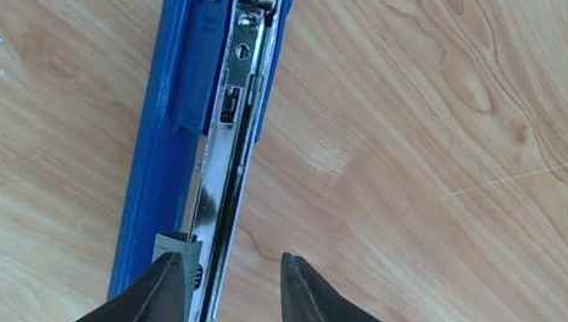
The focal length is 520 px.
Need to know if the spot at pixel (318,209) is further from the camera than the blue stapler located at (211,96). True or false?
True.
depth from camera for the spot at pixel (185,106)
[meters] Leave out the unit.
0.16
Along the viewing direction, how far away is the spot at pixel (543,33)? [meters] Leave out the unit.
0.26
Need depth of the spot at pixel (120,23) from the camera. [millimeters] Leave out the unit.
157
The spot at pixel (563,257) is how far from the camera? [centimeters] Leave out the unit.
33
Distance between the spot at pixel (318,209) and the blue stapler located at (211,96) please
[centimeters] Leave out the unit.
9
